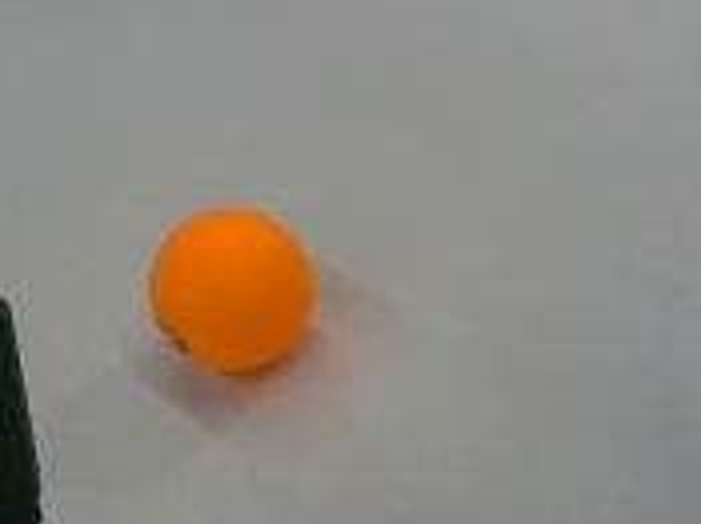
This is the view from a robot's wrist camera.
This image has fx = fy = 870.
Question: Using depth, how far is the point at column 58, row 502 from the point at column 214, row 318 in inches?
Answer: 2.2 in.

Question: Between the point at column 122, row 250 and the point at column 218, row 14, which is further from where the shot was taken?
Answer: The point at column 218, row 14.

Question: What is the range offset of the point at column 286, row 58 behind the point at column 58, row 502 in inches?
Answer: 5.8 in.

